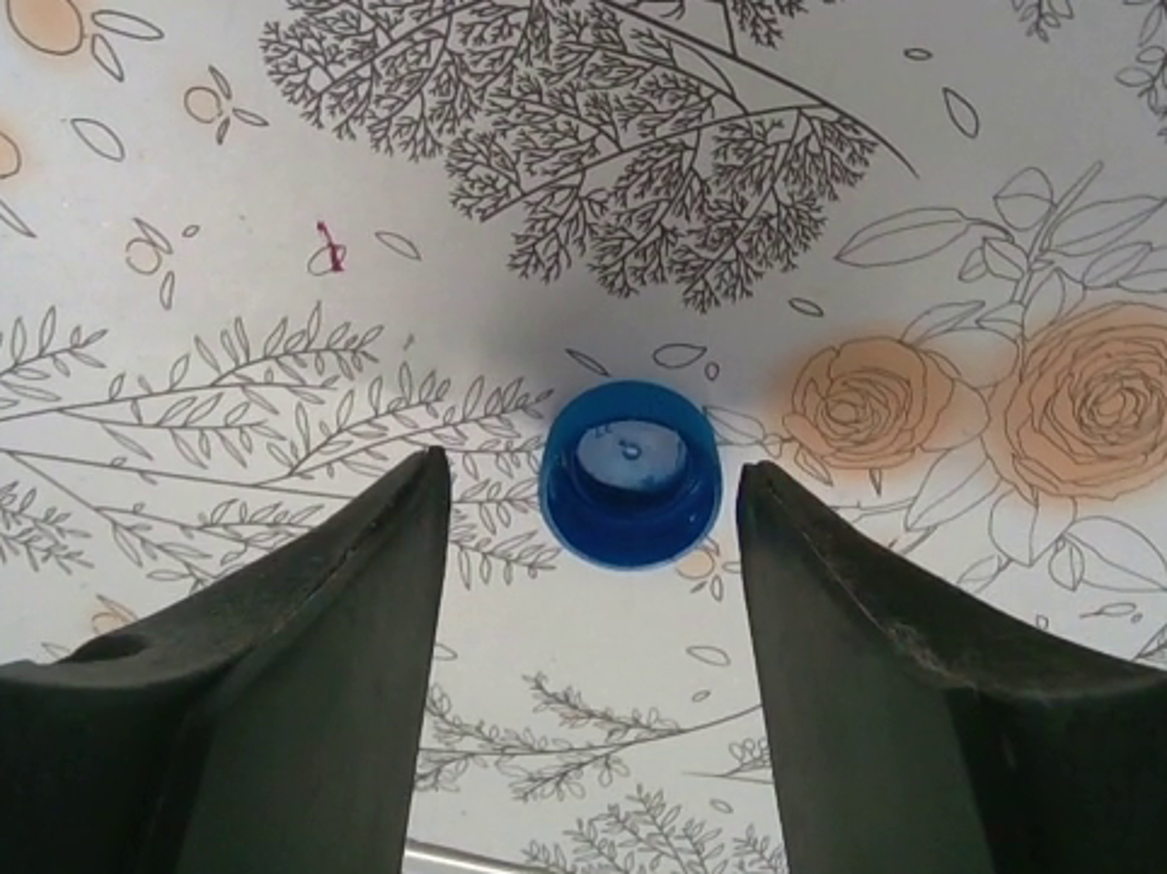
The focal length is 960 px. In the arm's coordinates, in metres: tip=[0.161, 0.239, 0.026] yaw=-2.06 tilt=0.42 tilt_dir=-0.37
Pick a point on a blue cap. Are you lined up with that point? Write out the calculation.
Blue cap: pixel (630, 475)
Where the gripper would land: (597, 427)
Error right in the image ≈ 0.005 m
Error up in the image ≈ -0.010 m
Image right, in the arm's axes = (cos(yaw), sin(yaw)) = (cos(-2.06), sin(-2.06)) = (-0.470, -0.883)
Image up, in the arm's axes = (-sin(yaw), cos(yaw)) = (0.883, -0.470)
Move = error right · image right + error up · image up = 0.005 · (-0.470, -0.883) + (-0.010) · (0.883, -0.470) = (-0.011, 0.000) m
Goal = tip + move = (0.161, 0.239) + (-0.011, 0.000) = (0.150, 0.239) m
Distance to move = √((-0.011)² + 0.000²) = 0.011 m
Lined up (within 0.02 m)? 0.011 < 0.02, so yes
